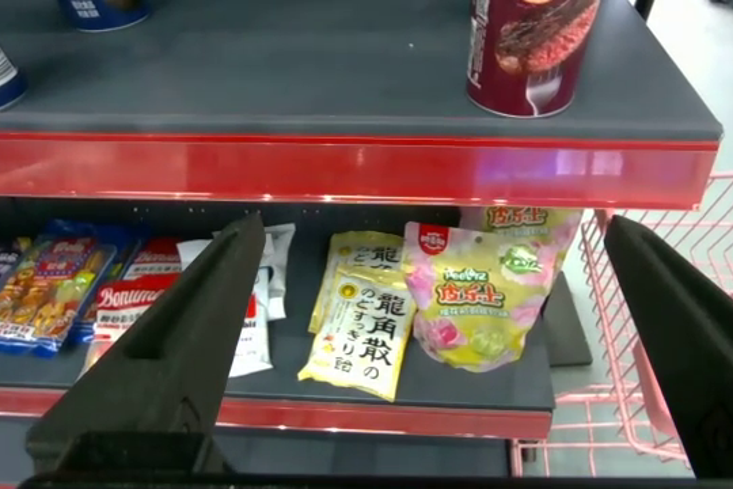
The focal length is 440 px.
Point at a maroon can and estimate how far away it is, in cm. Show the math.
Location: (528, 35)
Edge pixels: (470, 58), (583, 58)
Apparent span = 583 − 470 = 113 px
True span ≈ 6.0 cm
Depth = focal length × true span / apparent span = 440 × 6.0 / 113 = 23.4 cm
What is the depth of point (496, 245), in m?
0.50
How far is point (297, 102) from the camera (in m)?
0.27
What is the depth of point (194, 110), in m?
0.27
